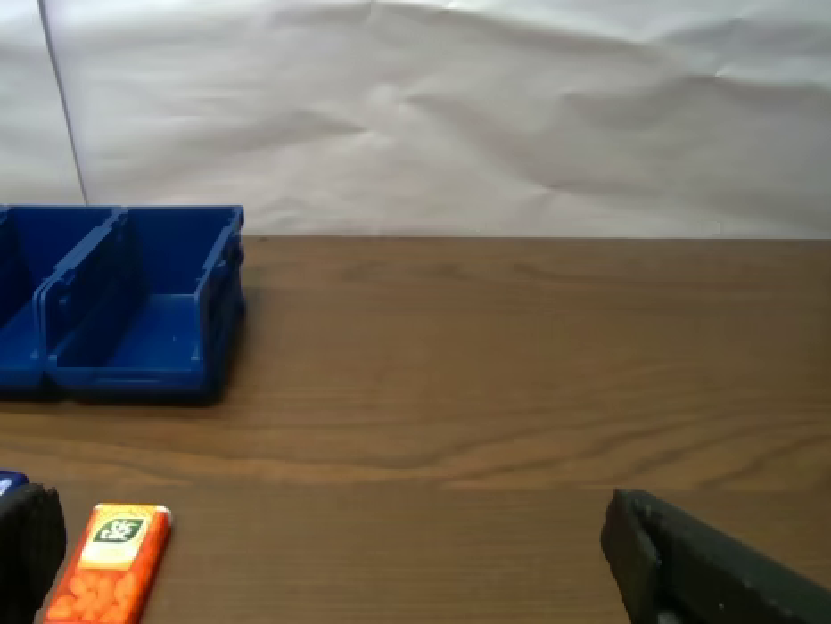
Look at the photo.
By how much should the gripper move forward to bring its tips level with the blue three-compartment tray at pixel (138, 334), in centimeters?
31.3 cm more.
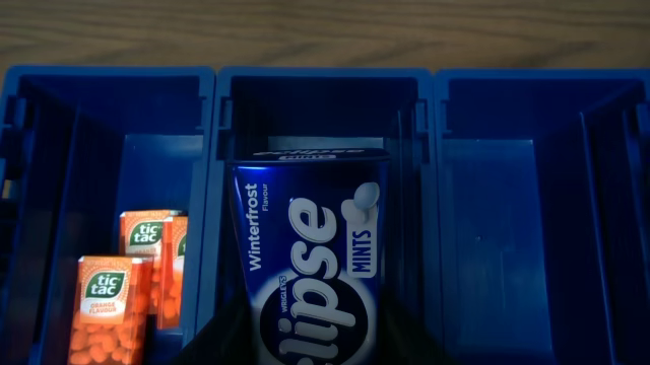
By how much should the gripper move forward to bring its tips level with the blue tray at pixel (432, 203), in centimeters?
4.8 cm more.
